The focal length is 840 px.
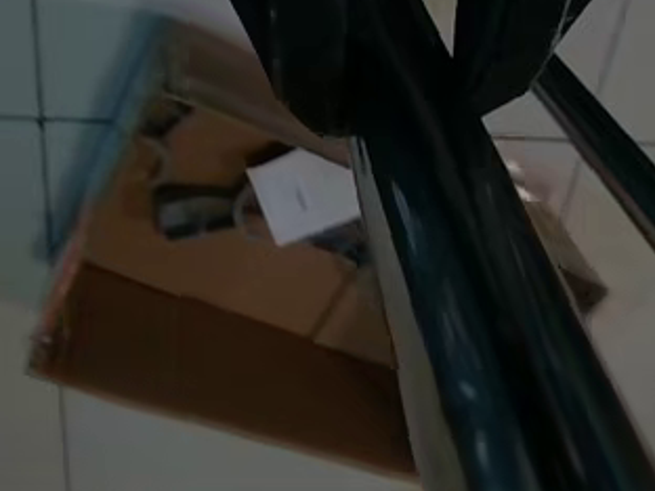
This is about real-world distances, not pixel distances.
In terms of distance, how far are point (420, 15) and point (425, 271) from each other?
0.130 ft

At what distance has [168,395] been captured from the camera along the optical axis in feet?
2.316

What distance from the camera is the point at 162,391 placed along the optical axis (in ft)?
2.320

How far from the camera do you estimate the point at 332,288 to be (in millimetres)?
825

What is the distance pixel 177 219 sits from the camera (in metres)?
0.722

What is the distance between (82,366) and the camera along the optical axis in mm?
682

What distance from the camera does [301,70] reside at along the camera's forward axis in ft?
0.284

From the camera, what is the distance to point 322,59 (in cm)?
8.5

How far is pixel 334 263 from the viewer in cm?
80.9

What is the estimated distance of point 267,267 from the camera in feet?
2.619

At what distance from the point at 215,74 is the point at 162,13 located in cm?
10.4

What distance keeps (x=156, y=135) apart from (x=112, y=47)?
0.080 metres

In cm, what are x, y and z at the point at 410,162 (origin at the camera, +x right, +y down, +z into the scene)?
(0.8, -0.9, 8.6)

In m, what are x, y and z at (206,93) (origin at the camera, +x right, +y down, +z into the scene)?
(-0.082, -0.103, 0.557)

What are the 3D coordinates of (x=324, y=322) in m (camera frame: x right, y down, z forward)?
(-0.004, 0.076, 0.847)

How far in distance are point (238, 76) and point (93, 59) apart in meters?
0.139
